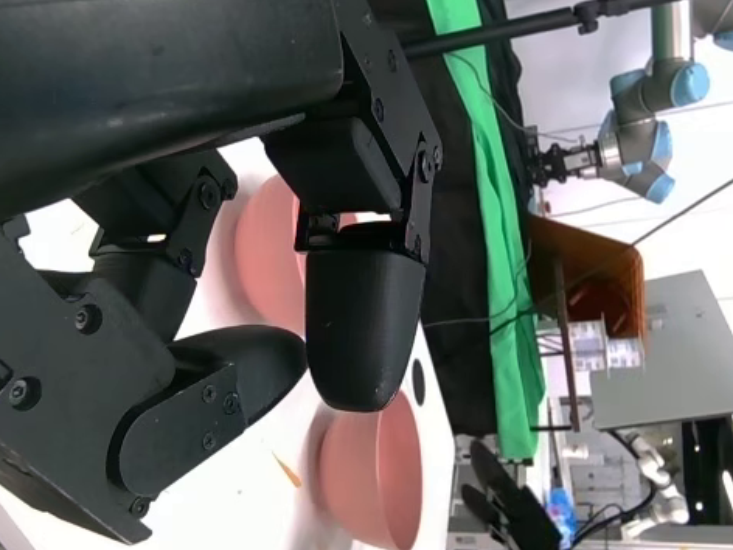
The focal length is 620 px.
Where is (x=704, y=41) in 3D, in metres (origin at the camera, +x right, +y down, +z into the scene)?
(1.017, -0.706, 1.836)

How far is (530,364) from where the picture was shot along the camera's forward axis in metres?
1.16

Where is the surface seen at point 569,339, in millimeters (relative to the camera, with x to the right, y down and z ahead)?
(350, 111, 1073)

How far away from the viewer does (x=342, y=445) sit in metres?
0.46

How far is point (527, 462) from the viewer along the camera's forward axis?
3.867 ft

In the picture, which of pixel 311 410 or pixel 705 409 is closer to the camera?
pixel 311 410

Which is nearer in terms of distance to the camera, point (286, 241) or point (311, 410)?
point (286, 241)

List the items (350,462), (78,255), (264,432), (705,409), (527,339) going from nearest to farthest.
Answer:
(78,255), (264,432), (350,462), (527,339), (705,409)

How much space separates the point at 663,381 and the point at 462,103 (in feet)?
3.08

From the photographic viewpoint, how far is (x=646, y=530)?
2.68 metres

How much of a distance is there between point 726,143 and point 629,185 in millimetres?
811

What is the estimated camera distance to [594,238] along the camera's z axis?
3.978 feet

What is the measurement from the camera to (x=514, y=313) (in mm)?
1046

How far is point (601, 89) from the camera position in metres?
1.92

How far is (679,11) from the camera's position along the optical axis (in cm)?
113.5

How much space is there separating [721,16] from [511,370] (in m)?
1.12

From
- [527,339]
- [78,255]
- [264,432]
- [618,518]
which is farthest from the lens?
[618,518]

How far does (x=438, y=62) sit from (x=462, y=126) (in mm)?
100

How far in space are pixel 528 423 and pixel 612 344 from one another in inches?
8.14

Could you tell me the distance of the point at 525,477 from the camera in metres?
1.25

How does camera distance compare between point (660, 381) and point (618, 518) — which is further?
point (618, 518)

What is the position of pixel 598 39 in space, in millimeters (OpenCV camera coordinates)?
(701, -713, 1842)

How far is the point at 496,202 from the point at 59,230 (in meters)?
0.81
